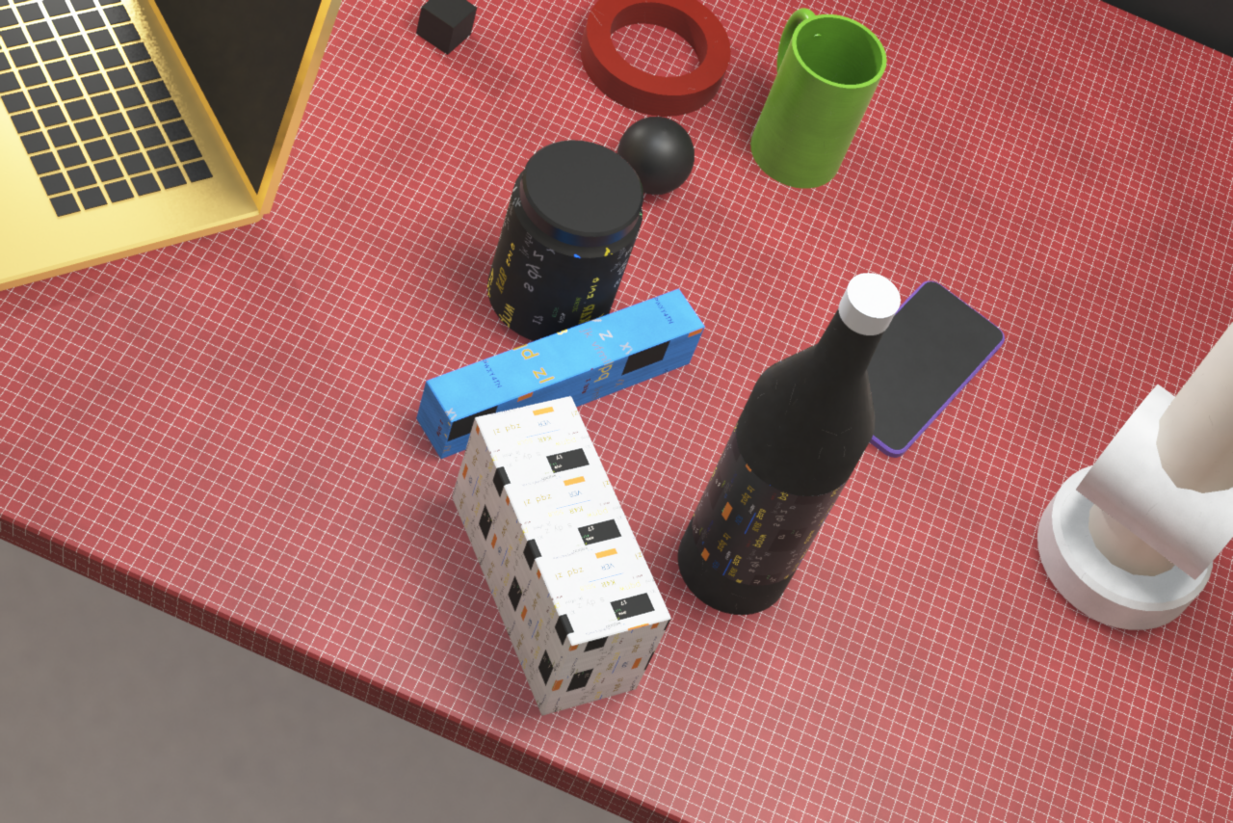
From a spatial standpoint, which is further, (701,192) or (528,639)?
(701,192)

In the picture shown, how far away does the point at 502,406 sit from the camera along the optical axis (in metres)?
1.430

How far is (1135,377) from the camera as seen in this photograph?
1.617m

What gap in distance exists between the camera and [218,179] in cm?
152.0

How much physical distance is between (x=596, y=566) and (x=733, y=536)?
0.322 feet

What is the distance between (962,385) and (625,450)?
259 millimetres

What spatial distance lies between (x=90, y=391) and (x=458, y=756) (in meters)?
0.843

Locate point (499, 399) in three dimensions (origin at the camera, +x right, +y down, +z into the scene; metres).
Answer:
(-0.076, -0.008, 1.427)

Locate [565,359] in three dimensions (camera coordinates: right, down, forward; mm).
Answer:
(-34, -34, 1456)

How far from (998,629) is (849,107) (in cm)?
39.0

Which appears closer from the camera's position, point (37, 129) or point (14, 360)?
point (14, 360)

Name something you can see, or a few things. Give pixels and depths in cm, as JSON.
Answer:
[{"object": "box", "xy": [558, 555], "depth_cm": 131.3}, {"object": "mug", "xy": [814, 106], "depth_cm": 157.7}]

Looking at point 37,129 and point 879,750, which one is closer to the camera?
point 879,750

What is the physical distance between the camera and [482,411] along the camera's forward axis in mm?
1421

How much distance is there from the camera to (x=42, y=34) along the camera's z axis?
5.106 feet

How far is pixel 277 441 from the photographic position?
1427mm

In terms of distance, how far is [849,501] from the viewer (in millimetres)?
1499

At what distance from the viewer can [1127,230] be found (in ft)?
5.570
